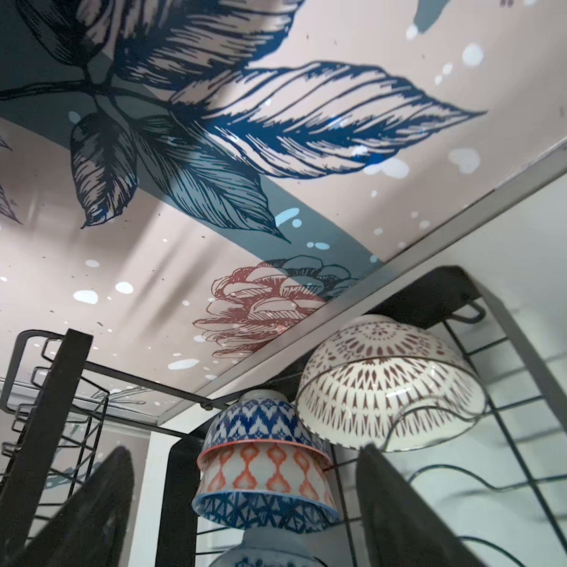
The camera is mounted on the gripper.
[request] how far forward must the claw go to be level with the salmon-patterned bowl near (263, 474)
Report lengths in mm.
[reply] 83mm.
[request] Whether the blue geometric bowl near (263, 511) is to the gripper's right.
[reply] Yes.
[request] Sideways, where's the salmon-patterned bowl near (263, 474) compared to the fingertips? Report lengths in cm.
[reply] 1.6cm right.
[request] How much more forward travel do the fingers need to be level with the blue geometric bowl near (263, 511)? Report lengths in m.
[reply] 0.089m.
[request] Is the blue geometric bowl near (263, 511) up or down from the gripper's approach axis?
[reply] Down.
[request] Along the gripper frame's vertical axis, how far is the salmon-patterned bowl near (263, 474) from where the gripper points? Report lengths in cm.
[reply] 13.2cm down.
